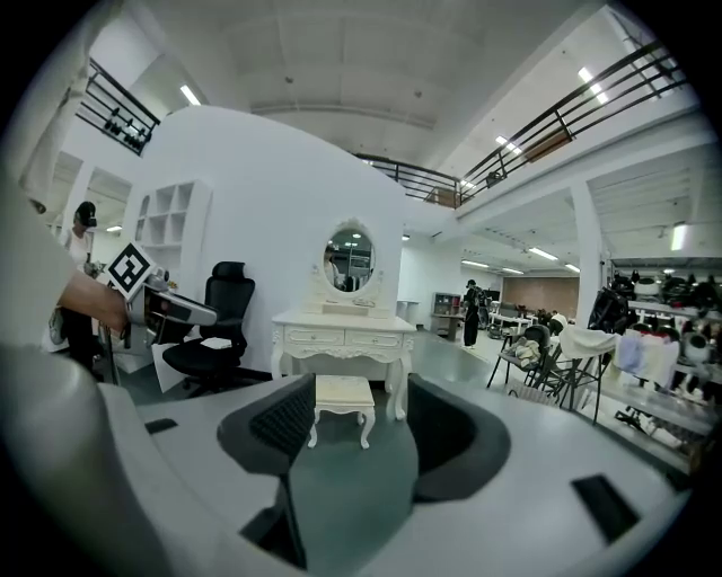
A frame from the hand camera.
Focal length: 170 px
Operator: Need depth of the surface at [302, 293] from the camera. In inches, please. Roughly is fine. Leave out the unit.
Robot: 57
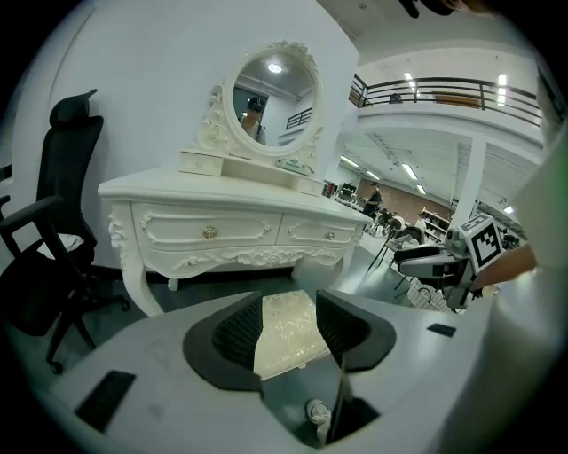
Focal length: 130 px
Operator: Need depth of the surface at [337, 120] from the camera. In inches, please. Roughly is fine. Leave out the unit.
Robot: 28
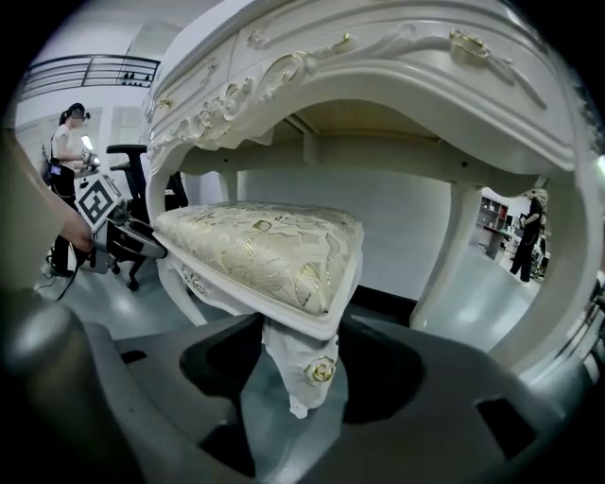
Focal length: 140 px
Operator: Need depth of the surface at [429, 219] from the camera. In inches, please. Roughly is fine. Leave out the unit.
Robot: 14
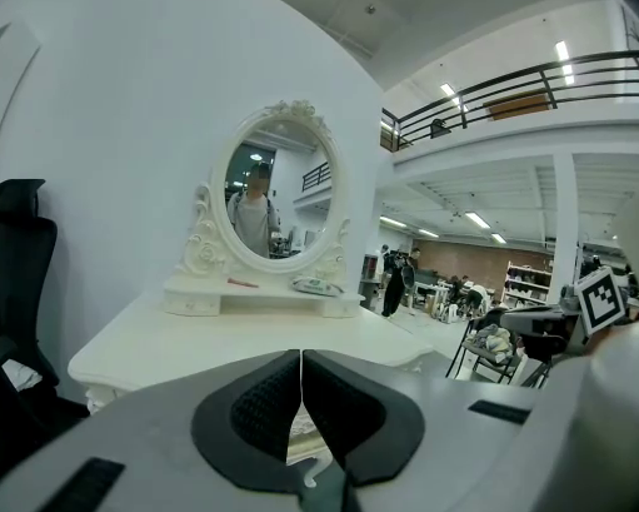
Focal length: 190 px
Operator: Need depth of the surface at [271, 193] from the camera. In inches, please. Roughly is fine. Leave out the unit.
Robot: 27
